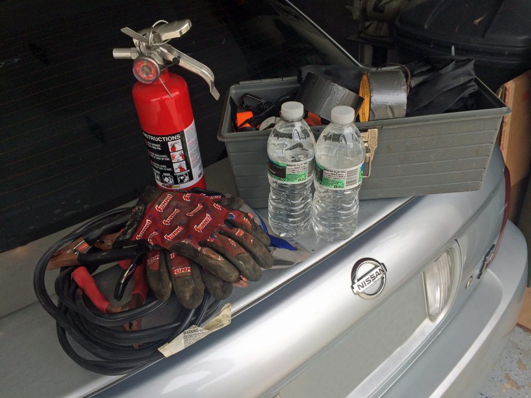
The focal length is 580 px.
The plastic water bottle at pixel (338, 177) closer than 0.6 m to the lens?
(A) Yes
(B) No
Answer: (B)
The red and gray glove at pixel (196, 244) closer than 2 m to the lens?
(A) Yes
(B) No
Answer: (A)
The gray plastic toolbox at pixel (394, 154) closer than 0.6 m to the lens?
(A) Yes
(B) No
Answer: (B)
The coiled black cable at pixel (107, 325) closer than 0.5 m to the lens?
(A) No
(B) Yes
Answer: (A)
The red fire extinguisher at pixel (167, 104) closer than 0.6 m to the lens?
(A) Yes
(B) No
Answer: (B)
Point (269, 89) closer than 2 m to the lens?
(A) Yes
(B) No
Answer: (A)
